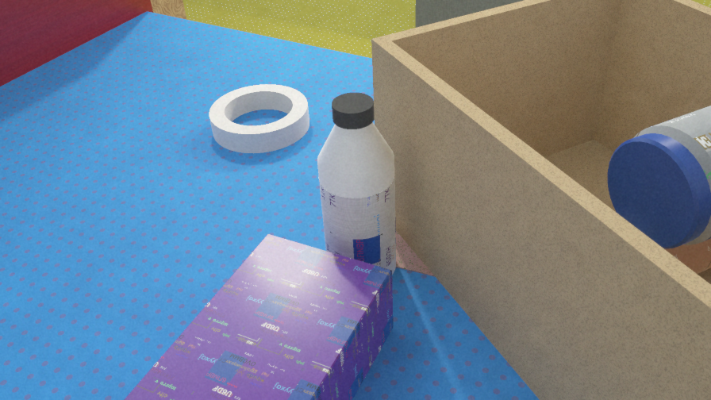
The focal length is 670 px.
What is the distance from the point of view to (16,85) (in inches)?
34.31

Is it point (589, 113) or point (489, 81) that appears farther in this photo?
point (589, 113)

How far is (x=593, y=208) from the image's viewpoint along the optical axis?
35.0 centimetres

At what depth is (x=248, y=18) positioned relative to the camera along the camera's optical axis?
2.608m

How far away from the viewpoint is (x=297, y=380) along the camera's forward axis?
40.6 cm

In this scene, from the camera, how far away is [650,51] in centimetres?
59.8

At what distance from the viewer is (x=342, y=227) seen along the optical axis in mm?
513

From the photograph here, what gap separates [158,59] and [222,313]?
560 millimetres

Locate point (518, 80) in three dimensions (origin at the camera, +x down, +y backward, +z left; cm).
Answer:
(-10.8, -60.6, -14.7)

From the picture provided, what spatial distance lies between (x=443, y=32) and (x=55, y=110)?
512 mm

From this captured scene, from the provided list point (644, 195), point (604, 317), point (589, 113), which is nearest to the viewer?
point (604, 317)

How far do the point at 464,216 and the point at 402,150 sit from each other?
9.0 cm

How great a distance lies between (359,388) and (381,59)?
0.247 meters

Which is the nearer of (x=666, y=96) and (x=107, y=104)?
(x=666, y=96)

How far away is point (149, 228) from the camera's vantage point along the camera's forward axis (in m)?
0.626

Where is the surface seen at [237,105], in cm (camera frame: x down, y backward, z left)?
(-10.8, -77.3, 13.5)

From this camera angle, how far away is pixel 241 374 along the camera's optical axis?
41.1cm
